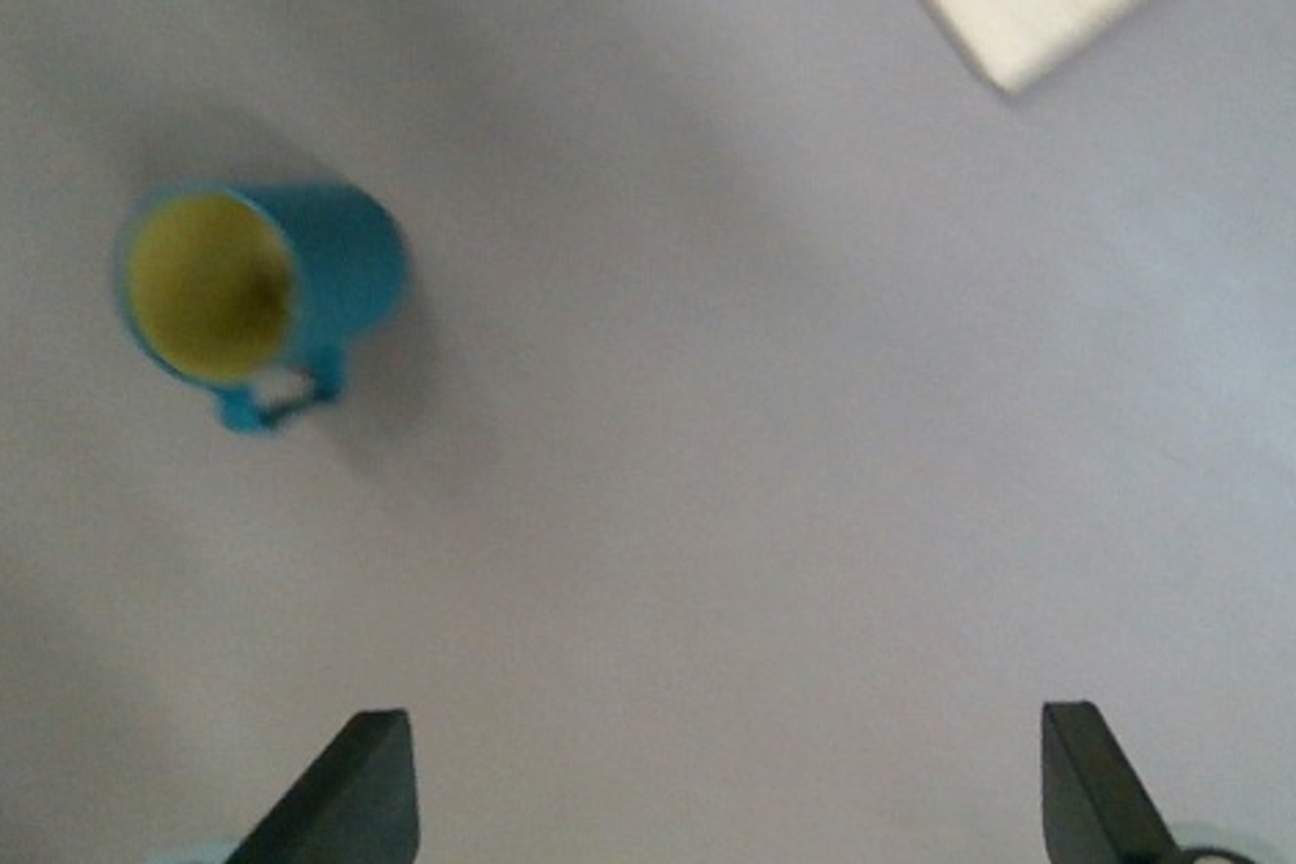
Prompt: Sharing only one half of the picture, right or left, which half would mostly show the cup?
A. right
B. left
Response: B

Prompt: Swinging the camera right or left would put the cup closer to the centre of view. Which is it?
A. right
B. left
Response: B

